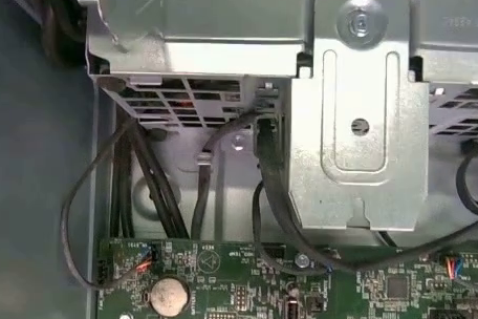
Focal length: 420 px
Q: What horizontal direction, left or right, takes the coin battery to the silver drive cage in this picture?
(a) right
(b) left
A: a
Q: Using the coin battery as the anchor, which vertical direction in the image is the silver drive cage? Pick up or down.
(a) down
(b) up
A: b
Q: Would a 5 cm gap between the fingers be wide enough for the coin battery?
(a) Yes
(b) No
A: a
